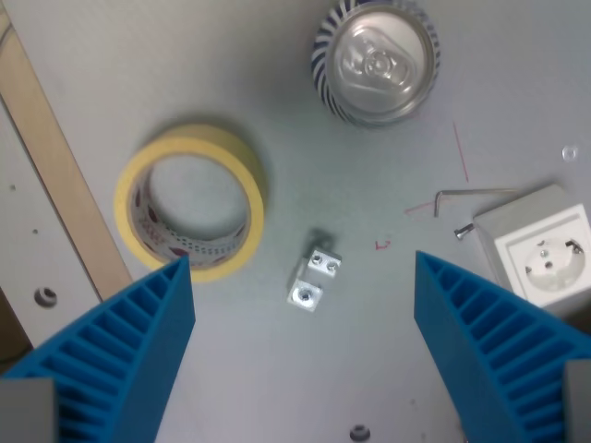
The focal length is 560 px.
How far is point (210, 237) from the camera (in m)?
0.424
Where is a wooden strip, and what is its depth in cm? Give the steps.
Location: (21, 91)
Opposite edges: (39, 174), (73, 157)
Apparent size = sqrt((73 - 39)**2 + (174 - 157)**2) = 38 px
Real size ~ 2.9 cm
Depth = focal length * real size / apparent size = 560 * 2.9 / 38 = 42.7 cm
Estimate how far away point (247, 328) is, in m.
0.451
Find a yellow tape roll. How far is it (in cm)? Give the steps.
Location: (152, 240)
Opposite edges: (120, 178), (263, 222)
Apparent size = sqrt((263 - 120)**2 + (222 - 178)**2) = 150 px
Real size ~ 9.6 cm
Depth = focal length * real size / apparent size = 560 * 9.6 / 150 = 35.8 cm
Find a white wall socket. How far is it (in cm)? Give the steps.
Location: (536, 237)
Opposite edges: (521, 198), (563, 299)
Apparent size = sqrt((563 - 521)**2 + (299 - 198)**2) = 109 px
Real size ~ 7.5 cm
Depth = focal length * real size / apparent size = 560 * 7.5 / 109 = 38.5 cm
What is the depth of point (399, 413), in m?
0.477
